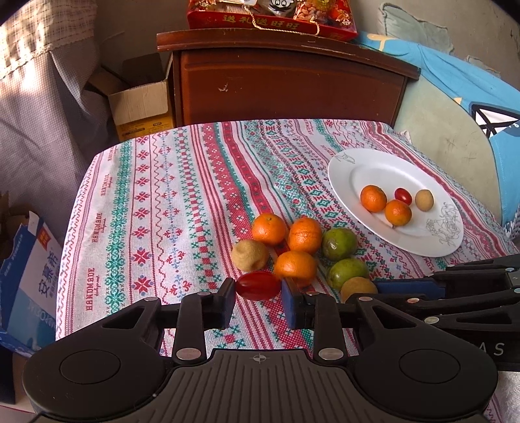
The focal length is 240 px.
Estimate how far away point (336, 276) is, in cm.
17.6
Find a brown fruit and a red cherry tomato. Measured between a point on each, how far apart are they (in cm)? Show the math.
Brown fruit: at (249, 255), depth: about 18.2 cm
Red cherry tomato: at (256, 285), depth: about 15.0 cm
Difference in the image plane: about 1.6 cm
Depth difference = 18.2 - 15.0 = 3.2 cm
Total distance = sqrt(difference in the image plane^2 + depth difference^2) = sqrt(1.6^2 + 3.2^2) = 3.6 cm
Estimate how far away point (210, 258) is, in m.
0.197
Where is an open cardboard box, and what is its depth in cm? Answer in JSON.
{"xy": [142, 104], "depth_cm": 39.7}
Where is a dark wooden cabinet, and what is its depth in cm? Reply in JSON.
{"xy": [286, 81], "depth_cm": 33.8}
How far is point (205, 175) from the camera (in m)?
0.279
